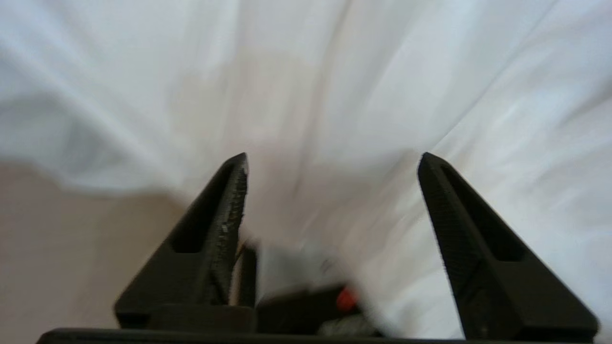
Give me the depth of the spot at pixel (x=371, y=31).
Its depth is about 17.6 cm.
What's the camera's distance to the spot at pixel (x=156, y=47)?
The depth is 17.1 cm.
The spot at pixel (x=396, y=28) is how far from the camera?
I'd estimate 17.6 cm.
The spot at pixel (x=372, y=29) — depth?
Approximately 17.6 cm.
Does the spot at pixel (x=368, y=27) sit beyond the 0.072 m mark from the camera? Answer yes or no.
yes
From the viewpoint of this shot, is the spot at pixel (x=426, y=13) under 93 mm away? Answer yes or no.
no
